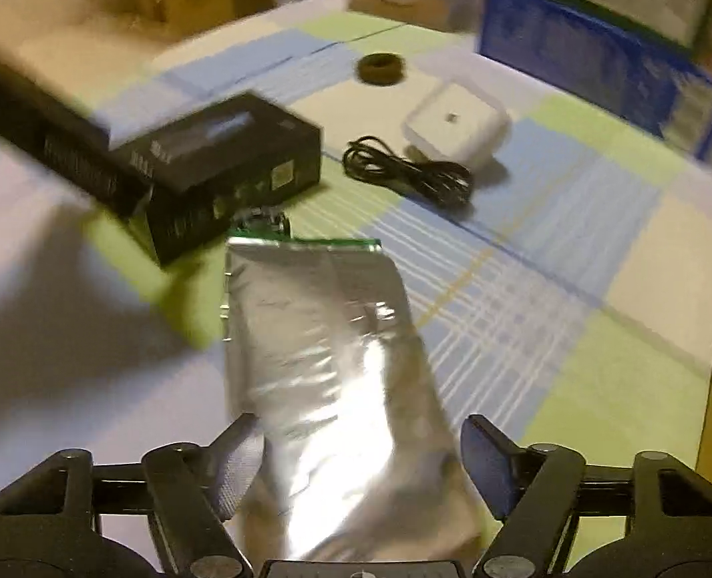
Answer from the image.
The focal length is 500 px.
Please report the distance between the lens and the surface at column 9, row 256.
~254 millimetres.

Need depth of the surface at column 503, row 195 from the camera.
~321 millimetres.

Find the distance between the surface at column 129, row 322 and the camera.
~232 millimetres.

how far is it the surface at column 662, row 320 to the surface at column 535, row 139
~187 millimetres.

How far is the surface at column 662, row 320 from where the picture was taken?
~257 millimetres.

What's the distance from my viewpoint to the surface at column 535, row 139?
~376 millimetres.

Depth to the surface at column 3, row 511, please.
~60 millimetres.

How much is the distance from the surface at column 9, row 256 to the surface at column 3, row 511?
~255 millimetres.

